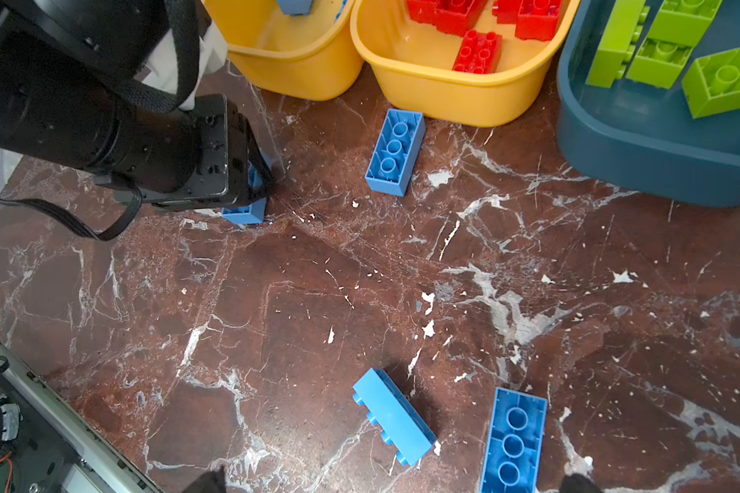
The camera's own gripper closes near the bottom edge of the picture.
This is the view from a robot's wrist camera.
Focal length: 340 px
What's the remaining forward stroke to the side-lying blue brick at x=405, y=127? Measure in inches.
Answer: 10.1 in.
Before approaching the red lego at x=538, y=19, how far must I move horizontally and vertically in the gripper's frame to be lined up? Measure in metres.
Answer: Right 0.126 m / up 0.152 m.
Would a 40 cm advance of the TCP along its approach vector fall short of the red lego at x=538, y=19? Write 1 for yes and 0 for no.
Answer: 0
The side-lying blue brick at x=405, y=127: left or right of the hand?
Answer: Right.
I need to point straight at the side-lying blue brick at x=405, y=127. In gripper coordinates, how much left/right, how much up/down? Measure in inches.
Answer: Right 0.7 in / up 3.1 in.
